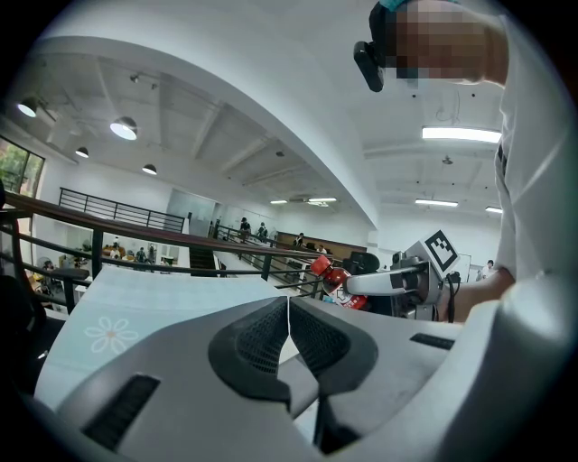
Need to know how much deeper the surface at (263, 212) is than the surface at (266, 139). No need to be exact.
The surface at (263, 212) is 11 feet farther back.
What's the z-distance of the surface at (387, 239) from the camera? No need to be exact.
I'd estimate 15 feet.
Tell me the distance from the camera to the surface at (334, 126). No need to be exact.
The depth is 6 feet.
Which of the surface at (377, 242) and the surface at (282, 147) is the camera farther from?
It's the surface at (377, 242).
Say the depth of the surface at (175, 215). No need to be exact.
The surface at (175, 215) sits about 17 feet away.
